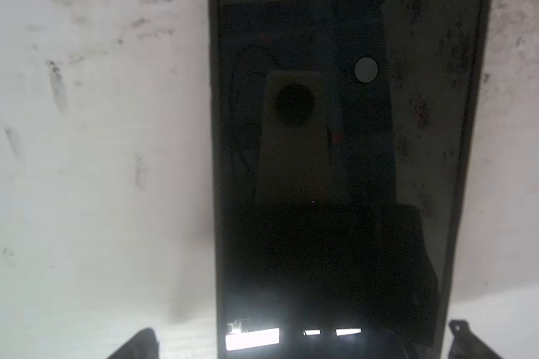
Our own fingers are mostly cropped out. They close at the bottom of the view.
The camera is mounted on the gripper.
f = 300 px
For the fingertips to be even with the phone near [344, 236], the arm must advance 1.7 centimeters.
Relative to the jaws, the side-to-side position of the phone is 1.5 centimeters to the right.
